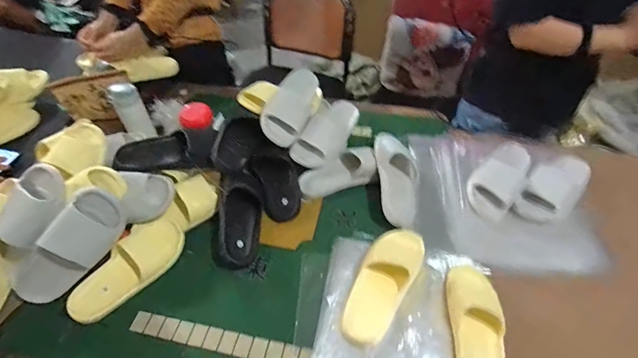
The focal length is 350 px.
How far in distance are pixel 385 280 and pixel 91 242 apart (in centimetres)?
56.4

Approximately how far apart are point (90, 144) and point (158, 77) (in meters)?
0.40

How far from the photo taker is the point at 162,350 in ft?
2.09

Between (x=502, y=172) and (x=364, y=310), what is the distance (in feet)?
1.57

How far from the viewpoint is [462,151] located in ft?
3.02

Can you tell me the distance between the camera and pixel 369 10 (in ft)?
6.92

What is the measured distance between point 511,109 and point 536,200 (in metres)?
0.36

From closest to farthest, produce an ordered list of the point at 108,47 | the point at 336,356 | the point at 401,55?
the point at 336,356 < the point at 108,47 < the point at 401,55

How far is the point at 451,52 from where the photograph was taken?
54.62 inches

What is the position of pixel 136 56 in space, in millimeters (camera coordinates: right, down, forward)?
(-549, -369, 1052)

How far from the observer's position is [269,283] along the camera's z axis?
74.5 centimetres

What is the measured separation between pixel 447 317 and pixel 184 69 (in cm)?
106.3

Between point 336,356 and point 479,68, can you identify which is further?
point 479,68

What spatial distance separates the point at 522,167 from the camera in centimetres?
84.2

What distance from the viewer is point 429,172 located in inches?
35.26

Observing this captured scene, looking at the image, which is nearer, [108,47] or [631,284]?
[631,284]

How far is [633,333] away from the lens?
2.119ft

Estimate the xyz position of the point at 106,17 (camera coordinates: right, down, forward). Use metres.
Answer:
(-0.646, -0.491, 1.065)

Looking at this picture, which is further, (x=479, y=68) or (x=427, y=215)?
(x=479, y=68)

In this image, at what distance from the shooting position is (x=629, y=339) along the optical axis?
25.43 inches

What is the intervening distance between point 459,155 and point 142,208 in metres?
0.78

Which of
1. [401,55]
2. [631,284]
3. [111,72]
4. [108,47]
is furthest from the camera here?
[401,55]

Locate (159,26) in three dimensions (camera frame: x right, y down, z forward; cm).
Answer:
(-46.4, -44.4, 102.3)
